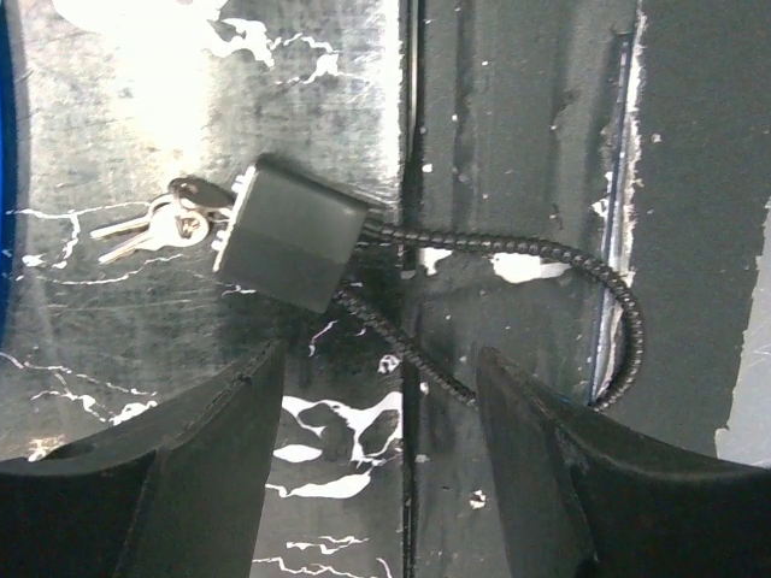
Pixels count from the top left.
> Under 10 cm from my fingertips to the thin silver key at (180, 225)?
Yes.
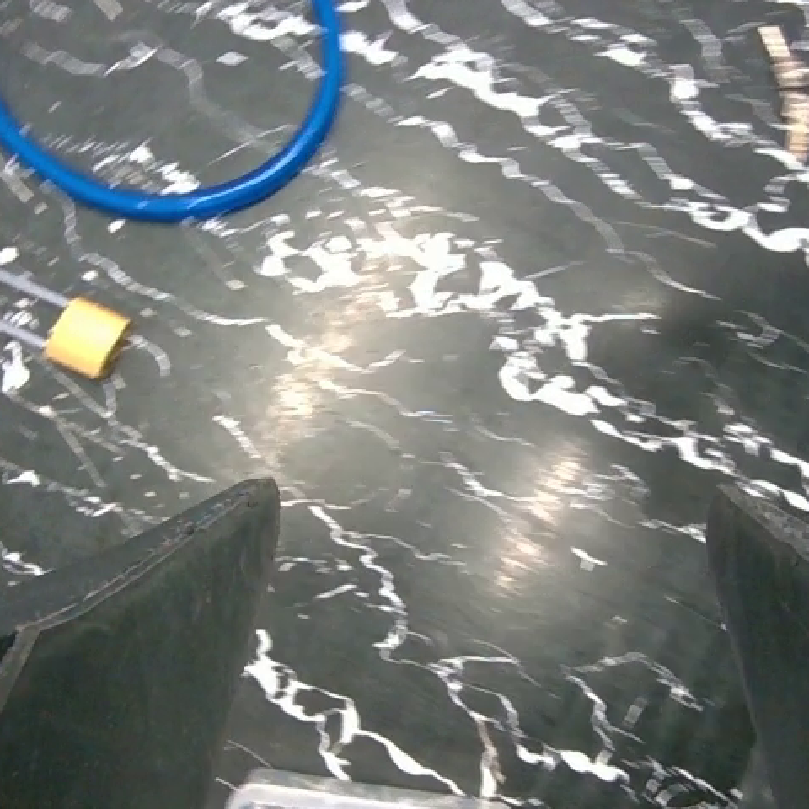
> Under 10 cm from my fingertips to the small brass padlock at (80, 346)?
No.
